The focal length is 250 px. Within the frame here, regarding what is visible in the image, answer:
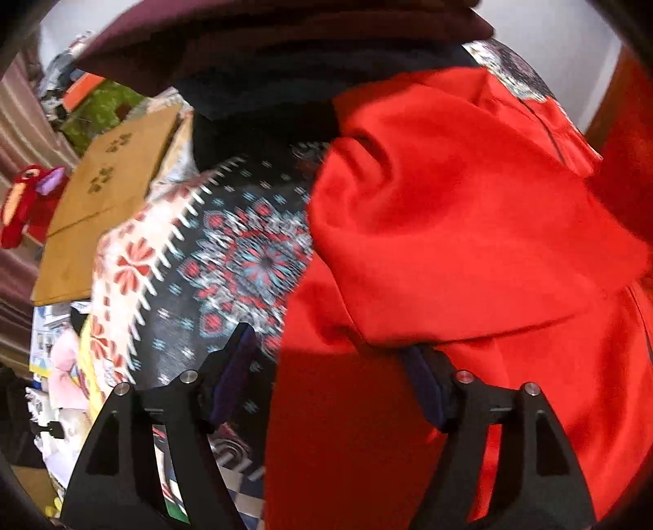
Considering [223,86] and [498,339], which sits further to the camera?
[223,86]

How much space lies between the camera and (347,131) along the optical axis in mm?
134

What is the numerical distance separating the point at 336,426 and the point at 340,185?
0.12 m

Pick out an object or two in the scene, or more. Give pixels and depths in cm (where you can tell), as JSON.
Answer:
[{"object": "red plush toy", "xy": [25, 208]}, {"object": "bedspread", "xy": [245, 253], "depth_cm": 14.5}, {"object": "cardboard box", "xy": [102, 192]}, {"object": "red garment", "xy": [449, 228], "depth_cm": 12.0}]

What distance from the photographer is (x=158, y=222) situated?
0.473 feet

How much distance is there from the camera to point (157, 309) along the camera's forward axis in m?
0.12

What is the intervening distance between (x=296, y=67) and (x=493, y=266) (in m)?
0.16

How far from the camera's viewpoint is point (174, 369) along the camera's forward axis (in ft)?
0.36

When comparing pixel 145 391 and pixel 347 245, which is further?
pixel 347 245

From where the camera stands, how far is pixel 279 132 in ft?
0.60

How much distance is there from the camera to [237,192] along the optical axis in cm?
16.5

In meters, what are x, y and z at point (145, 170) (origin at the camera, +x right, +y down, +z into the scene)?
(-0.312, -0.163, 0.328)

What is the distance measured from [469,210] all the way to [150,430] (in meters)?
0.19

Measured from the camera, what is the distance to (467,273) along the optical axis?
0.11 metres

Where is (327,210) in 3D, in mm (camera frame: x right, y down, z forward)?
(1, -27, 123)

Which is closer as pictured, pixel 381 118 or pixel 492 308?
pixel 492 308

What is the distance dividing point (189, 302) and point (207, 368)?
60 mm

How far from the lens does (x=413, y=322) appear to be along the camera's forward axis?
0.10 m
